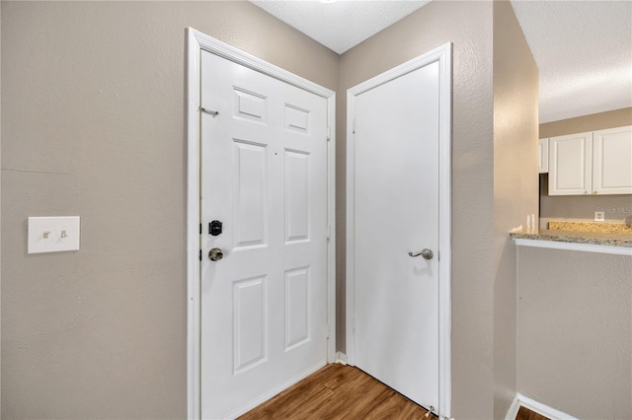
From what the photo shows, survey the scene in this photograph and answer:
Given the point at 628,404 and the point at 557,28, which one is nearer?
the point at 628,404

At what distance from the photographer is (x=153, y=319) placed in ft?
3.89

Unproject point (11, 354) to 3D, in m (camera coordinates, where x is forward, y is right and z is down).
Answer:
(0.91, -1.06, 0.50)

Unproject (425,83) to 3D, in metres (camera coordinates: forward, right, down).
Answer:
(1.49, 0.63, -0.73)

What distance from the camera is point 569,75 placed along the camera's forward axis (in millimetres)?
2299

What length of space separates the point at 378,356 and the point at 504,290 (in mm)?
887

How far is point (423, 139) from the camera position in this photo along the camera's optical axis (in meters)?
1.51

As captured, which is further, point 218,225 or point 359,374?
point 359,374

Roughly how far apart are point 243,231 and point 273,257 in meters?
0.27

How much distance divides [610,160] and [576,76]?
1210 millimetres

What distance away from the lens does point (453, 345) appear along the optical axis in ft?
4.60

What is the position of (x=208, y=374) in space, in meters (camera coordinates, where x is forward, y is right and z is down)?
(1.36, -0.56, 0.86)

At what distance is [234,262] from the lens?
145 cm

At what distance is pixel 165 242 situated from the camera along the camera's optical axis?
47.8 inches

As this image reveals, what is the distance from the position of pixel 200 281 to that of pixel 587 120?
443cm

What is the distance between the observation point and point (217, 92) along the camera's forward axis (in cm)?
137

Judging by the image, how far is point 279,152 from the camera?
163 cm

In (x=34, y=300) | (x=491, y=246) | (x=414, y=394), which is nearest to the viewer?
(x=34, y=300)

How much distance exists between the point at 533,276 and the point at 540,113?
268cm

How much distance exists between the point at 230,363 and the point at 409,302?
3.57 ft

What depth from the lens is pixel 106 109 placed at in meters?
1.06

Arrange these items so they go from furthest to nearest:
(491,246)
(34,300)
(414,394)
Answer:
(414,394) → (491,246) → (34,300)

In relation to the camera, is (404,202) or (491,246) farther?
(404,202)
